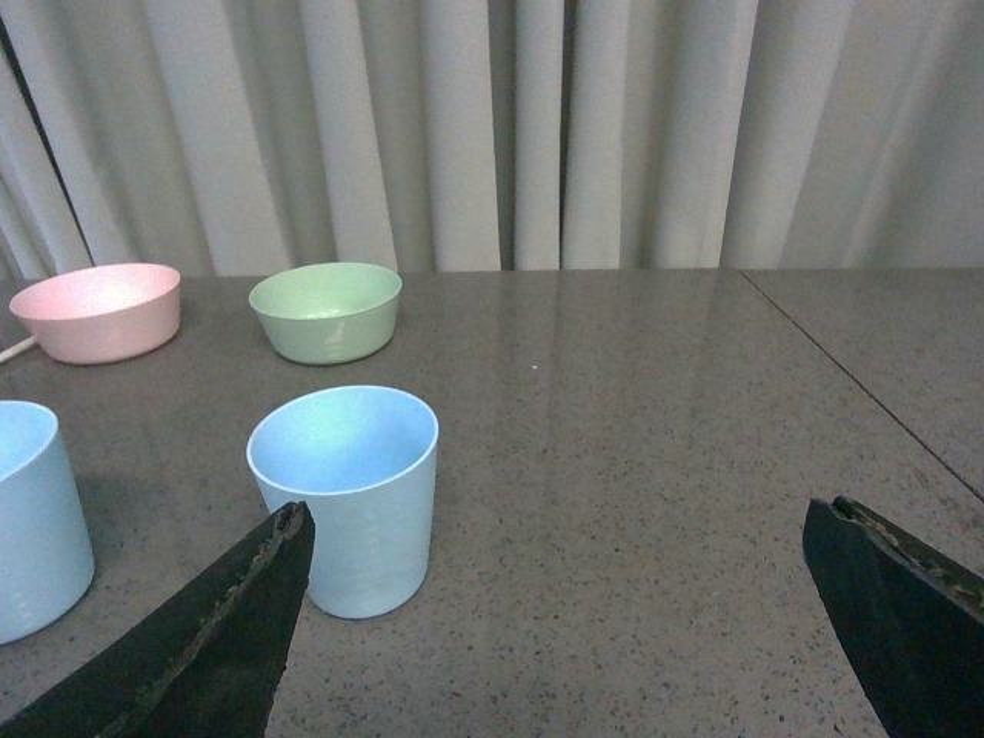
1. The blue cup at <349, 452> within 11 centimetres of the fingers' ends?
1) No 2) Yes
1
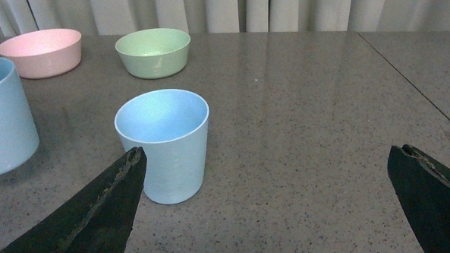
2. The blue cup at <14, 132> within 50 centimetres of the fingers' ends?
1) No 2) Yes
2
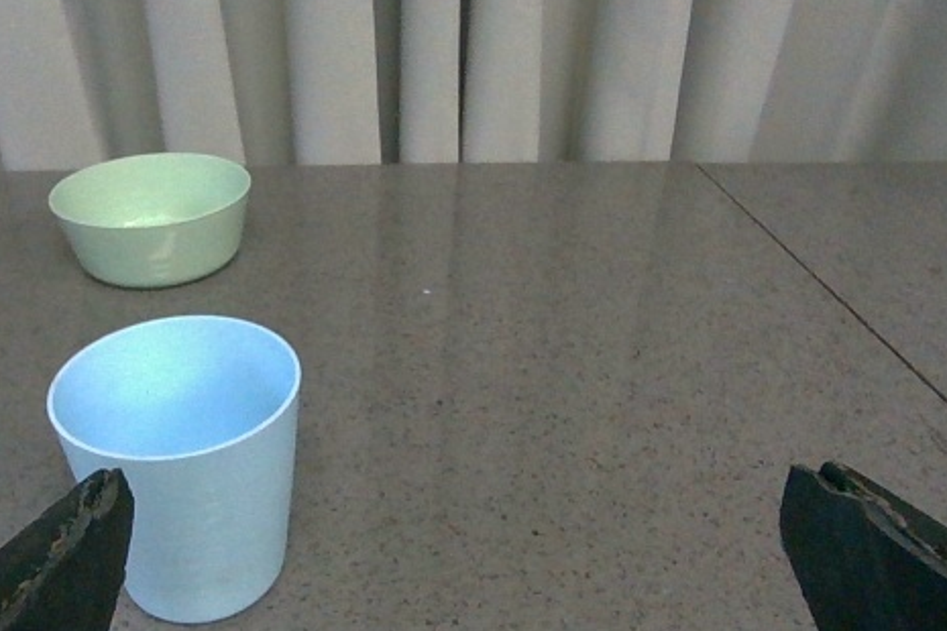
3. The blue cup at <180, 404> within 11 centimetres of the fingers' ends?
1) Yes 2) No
2
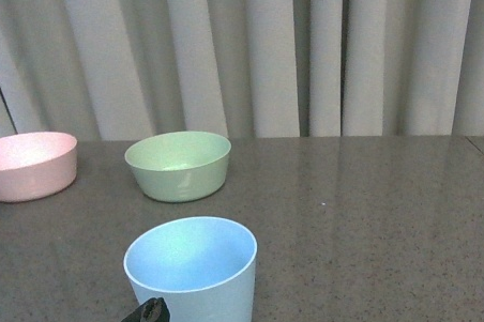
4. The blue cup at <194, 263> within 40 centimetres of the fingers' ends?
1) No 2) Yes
2
